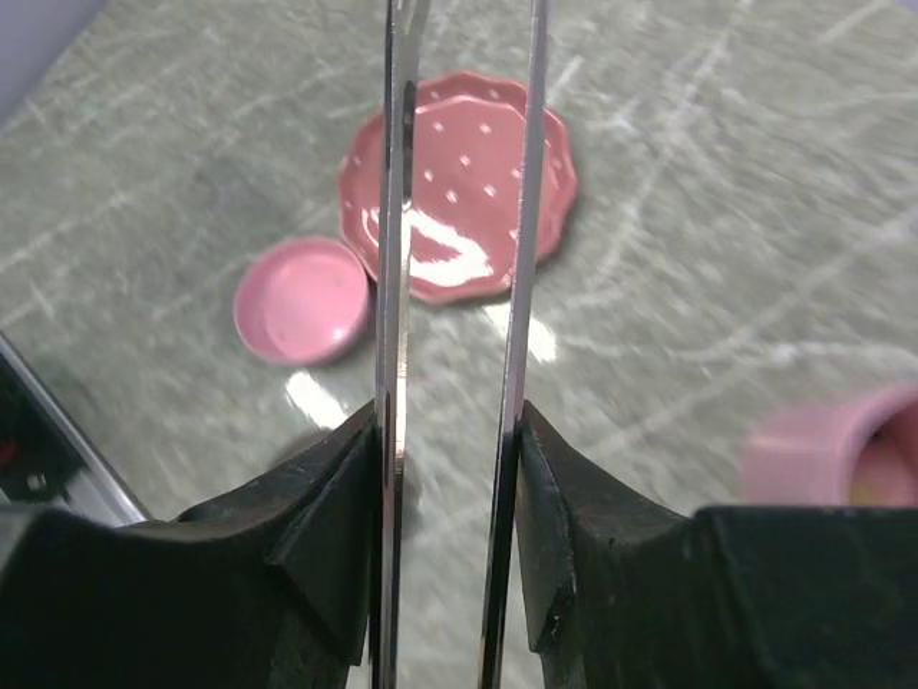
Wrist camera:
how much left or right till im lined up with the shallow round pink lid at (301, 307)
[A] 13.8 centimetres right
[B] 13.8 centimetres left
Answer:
B
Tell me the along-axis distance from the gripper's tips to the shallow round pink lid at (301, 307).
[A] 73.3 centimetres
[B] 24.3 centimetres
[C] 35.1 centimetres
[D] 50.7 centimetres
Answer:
B
